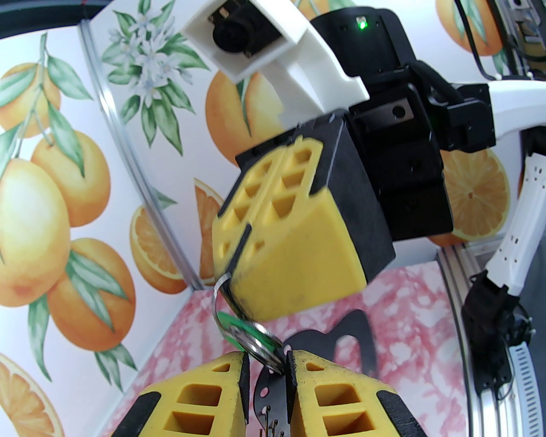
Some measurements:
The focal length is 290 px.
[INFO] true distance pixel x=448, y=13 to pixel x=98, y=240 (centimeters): 95.0
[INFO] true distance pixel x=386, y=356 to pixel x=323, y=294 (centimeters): 46.1
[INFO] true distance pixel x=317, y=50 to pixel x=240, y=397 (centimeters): 14.0
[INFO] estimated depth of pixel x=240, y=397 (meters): 0.065
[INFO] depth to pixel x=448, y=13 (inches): 14.4
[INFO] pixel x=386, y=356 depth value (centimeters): 43.5
